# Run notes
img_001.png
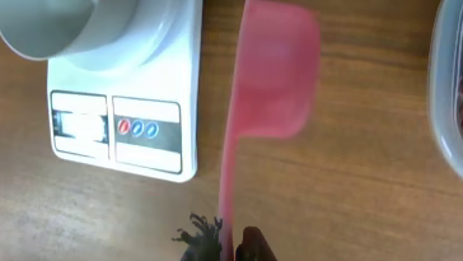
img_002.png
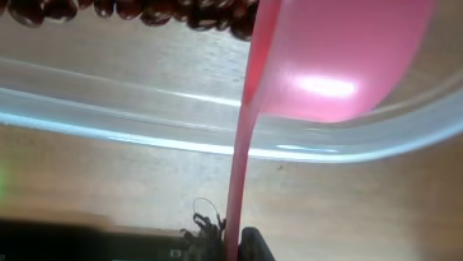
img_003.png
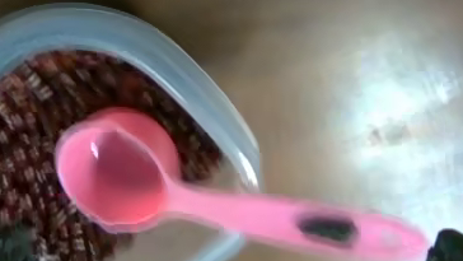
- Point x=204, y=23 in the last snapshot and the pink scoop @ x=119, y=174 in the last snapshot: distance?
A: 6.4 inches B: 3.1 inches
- B
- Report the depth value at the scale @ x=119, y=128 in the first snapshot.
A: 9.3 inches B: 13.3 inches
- B
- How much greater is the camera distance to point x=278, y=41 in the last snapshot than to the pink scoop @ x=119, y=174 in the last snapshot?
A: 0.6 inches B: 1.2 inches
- B
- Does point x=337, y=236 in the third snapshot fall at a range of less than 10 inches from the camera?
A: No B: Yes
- B
